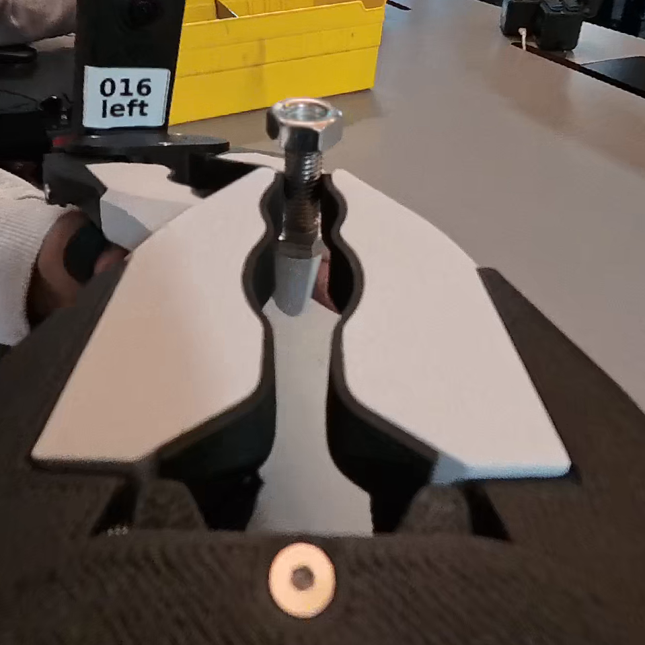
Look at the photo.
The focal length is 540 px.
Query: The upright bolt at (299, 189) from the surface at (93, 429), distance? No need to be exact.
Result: ~81 millimeters
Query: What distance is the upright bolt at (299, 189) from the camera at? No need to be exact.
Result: ~133 millimeters
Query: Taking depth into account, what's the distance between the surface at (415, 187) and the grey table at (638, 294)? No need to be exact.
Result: ~175 millimeters
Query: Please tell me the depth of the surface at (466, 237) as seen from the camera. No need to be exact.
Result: ~378 millimeters
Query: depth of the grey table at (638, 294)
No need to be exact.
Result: ~333 millimeters
